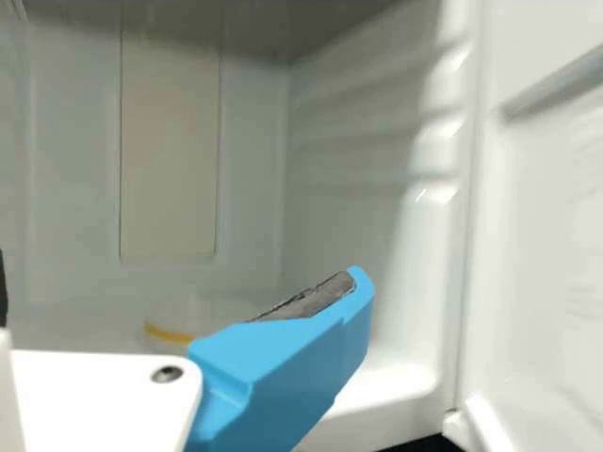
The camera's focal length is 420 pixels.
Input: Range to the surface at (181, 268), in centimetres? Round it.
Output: 46
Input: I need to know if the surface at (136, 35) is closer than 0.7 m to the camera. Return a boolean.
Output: true
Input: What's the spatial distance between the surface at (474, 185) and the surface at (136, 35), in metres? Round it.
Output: 0.35
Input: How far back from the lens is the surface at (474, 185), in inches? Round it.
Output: 11
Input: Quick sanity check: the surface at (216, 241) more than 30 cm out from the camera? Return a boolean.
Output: true
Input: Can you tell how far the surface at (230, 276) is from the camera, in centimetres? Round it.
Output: 49
